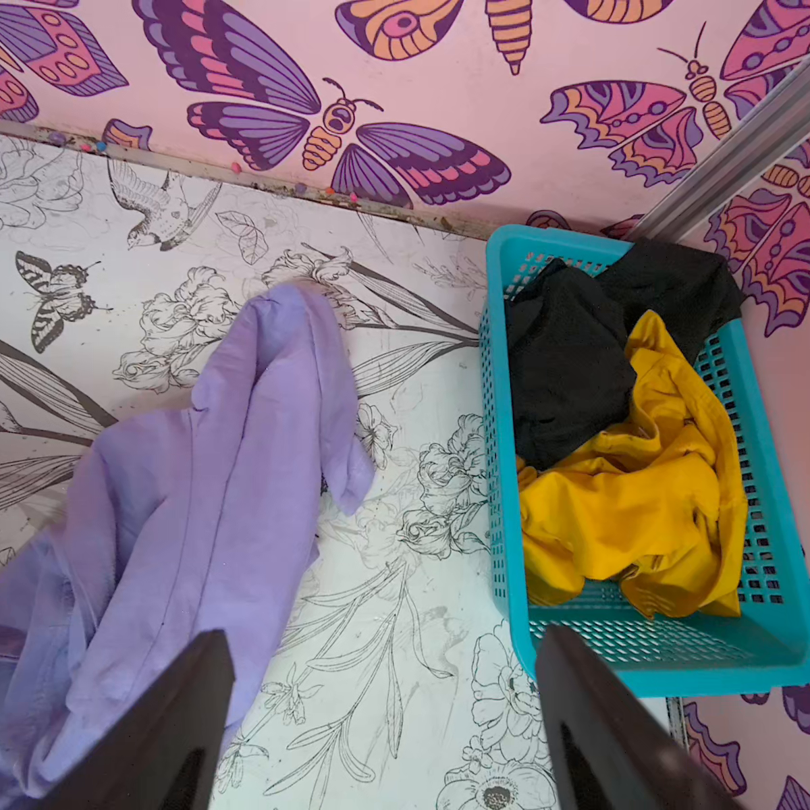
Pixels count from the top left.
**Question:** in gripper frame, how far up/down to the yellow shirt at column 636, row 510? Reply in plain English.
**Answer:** For the arm to point straight at the yellow shirt at column 636, row 510, its up/down shift in the gripper's own frame is 14.0 cm down.

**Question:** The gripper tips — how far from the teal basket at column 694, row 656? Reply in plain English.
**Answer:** The Euclidean distance from the gripper fingertips to the teal basket is 37.1 cm.

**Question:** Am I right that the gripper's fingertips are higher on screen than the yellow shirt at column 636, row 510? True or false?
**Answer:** False.

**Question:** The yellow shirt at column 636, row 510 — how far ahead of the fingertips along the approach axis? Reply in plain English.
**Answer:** Ignoring sideways offset, the yellow shirt is ahead of the fingertips along the tool axis by 21.5 cm.

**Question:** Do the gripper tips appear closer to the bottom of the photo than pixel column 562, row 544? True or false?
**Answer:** True.

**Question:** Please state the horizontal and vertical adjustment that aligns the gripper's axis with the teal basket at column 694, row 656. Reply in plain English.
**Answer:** The sideways and vertical offset from the gripper's axis to the teal basket at column 694, row 656 is 23.5 cm right and 23.2 cm down.

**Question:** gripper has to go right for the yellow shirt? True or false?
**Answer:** true

